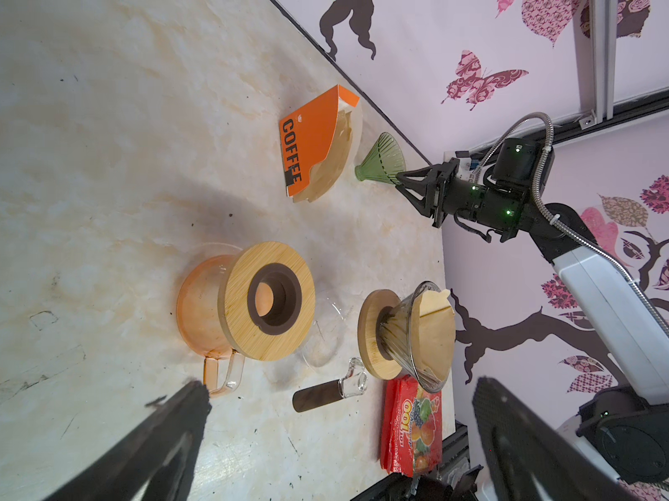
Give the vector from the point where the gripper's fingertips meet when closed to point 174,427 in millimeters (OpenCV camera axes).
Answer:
(-45, -1, -16)

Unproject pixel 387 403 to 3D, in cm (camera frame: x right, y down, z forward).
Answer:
(9.6, 25.6, 51.1)

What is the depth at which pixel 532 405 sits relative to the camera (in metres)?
0.698

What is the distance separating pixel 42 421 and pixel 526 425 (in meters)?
0.308

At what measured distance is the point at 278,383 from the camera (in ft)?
1.201

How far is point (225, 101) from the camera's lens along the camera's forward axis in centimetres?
35.7

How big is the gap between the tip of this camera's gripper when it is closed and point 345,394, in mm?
248

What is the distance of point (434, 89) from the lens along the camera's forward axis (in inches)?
26.53

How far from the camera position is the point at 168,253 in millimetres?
289

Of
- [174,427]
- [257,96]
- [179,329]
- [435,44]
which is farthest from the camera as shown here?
[435,44]

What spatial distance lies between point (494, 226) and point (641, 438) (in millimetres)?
270

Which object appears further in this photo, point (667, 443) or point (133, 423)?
point (667, 443)

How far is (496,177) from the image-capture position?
40.8 centimetres

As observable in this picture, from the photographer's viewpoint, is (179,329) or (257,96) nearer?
(179,329)

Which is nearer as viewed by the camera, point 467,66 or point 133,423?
point 133,423

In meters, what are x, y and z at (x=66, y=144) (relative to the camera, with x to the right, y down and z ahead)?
(-0.229, -0.085, 0.239)

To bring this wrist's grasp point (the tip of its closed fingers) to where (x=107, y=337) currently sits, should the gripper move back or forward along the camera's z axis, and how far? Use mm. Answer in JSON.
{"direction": "forward", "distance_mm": 150}

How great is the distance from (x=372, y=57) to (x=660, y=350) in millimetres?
636

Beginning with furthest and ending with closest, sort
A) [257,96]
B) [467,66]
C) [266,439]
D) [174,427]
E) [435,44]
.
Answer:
[467,66], [435,44], [257,96], [266,439], [174,427]

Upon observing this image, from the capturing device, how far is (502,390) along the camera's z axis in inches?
3.33

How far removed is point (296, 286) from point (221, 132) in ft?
0.696

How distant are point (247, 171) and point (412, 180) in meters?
0.273

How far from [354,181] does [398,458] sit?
461 mm

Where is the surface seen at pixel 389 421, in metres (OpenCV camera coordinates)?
(0.095, 0.276, 0.497)

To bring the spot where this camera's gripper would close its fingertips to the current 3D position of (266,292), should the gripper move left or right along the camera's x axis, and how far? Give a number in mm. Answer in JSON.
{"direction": "left", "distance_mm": 65}

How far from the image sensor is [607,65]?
21.11 inches

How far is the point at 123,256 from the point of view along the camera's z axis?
26.1cm
